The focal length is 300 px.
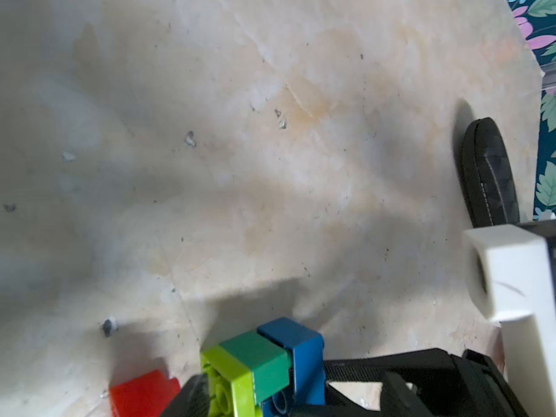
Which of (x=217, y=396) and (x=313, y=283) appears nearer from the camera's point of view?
(x=217, y=396)

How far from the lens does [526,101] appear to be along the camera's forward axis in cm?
47.8

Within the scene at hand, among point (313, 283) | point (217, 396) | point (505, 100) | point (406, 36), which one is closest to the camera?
point (217, 396)

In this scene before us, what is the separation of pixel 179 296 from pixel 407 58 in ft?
0.810

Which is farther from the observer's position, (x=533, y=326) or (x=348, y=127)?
(x=348, y=127)

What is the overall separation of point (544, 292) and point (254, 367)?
0.348 feet

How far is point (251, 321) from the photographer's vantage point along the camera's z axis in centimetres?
16.2

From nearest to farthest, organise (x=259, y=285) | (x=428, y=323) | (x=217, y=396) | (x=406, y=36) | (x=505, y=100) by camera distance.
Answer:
(x=217, y=396) < (x=259, y=285) < (x=406, y=36) < (x=428, y=323) < (x=505, y=100)

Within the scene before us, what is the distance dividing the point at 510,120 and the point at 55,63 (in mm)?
533

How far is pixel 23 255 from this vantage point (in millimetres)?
110

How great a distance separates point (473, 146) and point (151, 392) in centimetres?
32.2

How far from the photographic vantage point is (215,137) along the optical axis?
0.150 m

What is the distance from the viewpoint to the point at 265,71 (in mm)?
167

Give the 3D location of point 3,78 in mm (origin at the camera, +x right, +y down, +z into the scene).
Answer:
(-89, -40, 108)

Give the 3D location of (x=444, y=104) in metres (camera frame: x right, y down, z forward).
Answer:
(0.166, -0.097, 0.293)

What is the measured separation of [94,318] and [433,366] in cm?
15.1

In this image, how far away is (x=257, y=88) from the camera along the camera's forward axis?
0.538 feet

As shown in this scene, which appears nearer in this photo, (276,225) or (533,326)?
(533,326)

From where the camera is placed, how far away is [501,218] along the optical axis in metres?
0.305

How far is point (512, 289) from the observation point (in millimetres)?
90

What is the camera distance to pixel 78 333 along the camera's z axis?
4.67 inches

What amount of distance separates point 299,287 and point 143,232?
3.61 inches

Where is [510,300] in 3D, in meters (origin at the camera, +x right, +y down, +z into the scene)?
(0.075, 0.028, 0.091)
